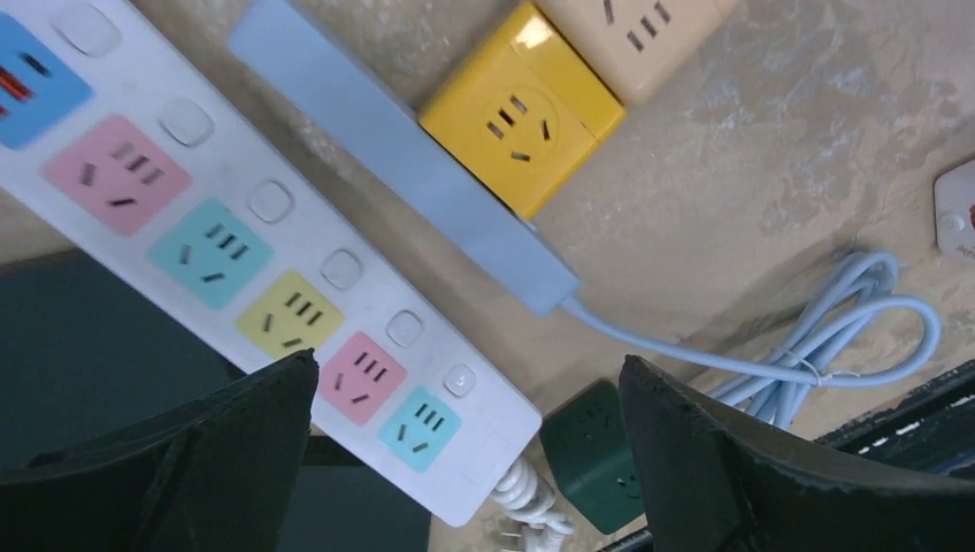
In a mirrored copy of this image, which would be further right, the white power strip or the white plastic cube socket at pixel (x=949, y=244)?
the white power strip
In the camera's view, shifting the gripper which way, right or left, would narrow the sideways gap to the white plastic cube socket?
right
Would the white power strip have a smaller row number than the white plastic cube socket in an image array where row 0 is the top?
yes
